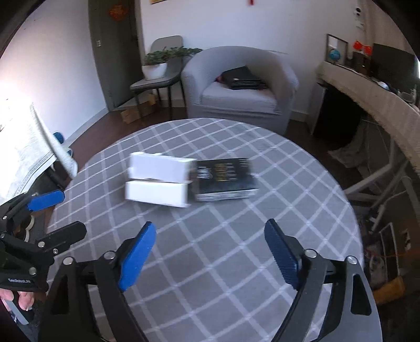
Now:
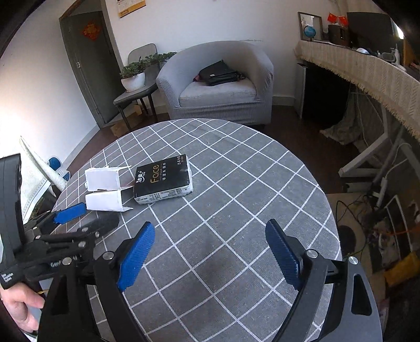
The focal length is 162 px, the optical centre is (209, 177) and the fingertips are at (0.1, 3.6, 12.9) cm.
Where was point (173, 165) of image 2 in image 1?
[238, 167]
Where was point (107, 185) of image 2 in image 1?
[165, 176]
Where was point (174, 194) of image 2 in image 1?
[239, 195]
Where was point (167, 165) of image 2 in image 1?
[234, 166]
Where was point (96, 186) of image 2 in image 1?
[146, 174]
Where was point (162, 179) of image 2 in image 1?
[230, 179]
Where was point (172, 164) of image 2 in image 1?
[237, 165]
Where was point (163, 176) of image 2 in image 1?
[232, 176]
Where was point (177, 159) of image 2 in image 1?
[239, 161]
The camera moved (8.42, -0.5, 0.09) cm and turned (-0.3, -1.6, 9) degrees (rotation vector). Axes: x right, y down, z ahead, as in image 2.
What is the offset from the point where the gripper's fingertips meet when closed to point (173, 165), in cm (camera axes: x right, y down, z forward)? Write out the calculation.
Match in image 1: (238, 167)
Lens distortion: small
Without the rotation = (238, 167) rotated by (0.3, 1.6, -9) degrees = (241, 161)
Shift in x = 241 - 173 = 68 px
Pixels from centre = 241 - 209 = 32 px
Depth = (focal length · move right - pixels from centre · move ahead) / shift = (162 · 8.42 - 32 · 0.09) / 68 = (1364.04 - 2.88) / 68 = 1361.16 / 68 = 20.0 cm
Right of the camera ≈ -4.6 cm
Down from the camera ≈ -1.5 cm
Offset = (right, down, depth) - fingertips = (-4.6, -1.5, 20.0) - (0.1, 3.6, 12.9) = (-4.7, -5.1, 7.1) cm
Between the fingers? no
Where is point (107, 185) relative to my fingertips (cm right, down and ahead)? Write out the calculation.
Match in image 1: (165, 176)
Lens distortion: too large to triangulate
Estimated depth ≈ 17.1 cm
Right of the camera ≈ -12.6 cm
Down from the camera ≈ 1.1 cm
Offset = (right, down, depth) - fingertips = (-12.6, 1.1, 17.1) - (0.1, 3.6, 12.9) = (-12.7, -2.5, 4.2) cm
Between the fingers? no
